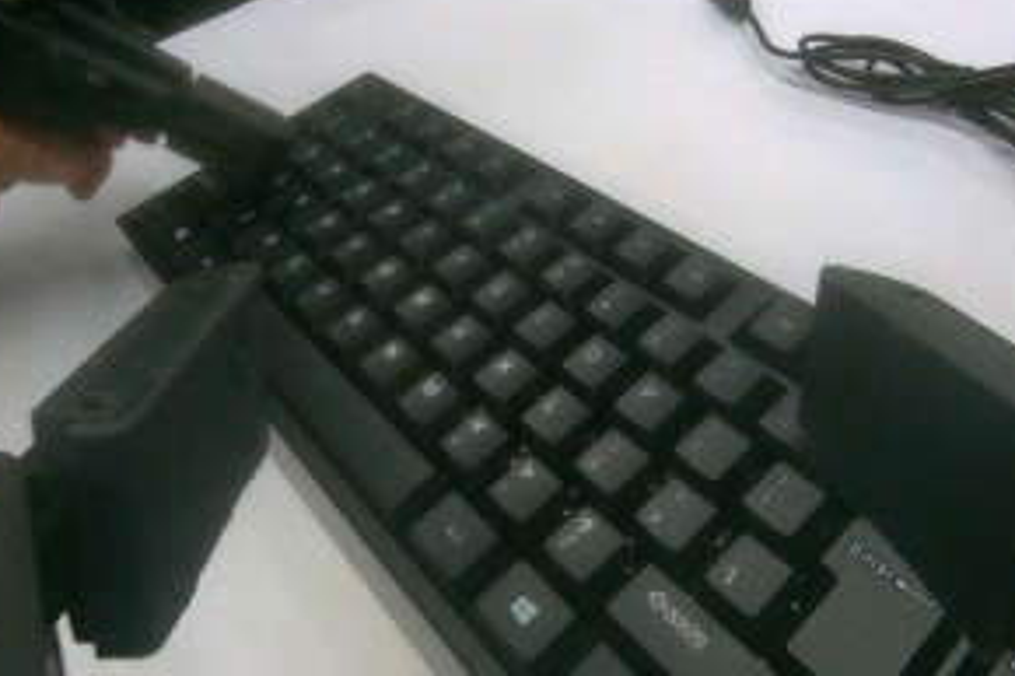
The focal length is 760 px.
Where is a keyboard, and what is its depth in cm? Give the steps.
Location: (533, 362)
Edge pixels: (385, 569), (758, 279)
Apparent size = √((758 − 385)² + (569 − 279)²) = 472 px
Real size ≈ 12.7 cm
Distance = focal length × real size / apparent size = 760 × 12.7 / 472 = 20.4 cm
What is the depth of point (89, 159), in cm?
25.4
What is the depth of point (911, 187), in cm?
26.0
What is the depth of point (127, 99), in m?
0.235
